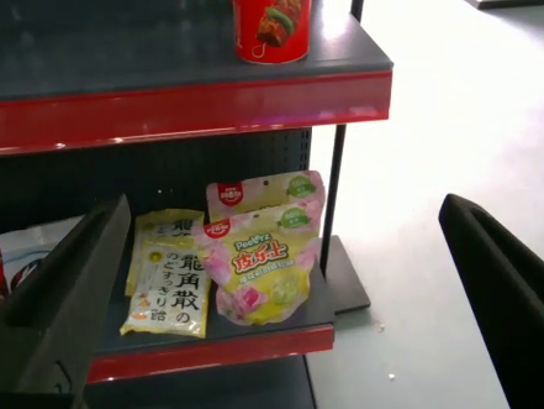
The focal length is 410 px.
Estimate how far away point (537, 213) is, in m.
1.56
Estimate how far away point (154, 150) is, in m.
0.73
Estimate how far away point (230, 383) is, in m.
0.97
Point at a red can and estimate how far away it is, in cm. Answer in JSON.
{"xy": [270, 20], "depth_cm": 31.3}
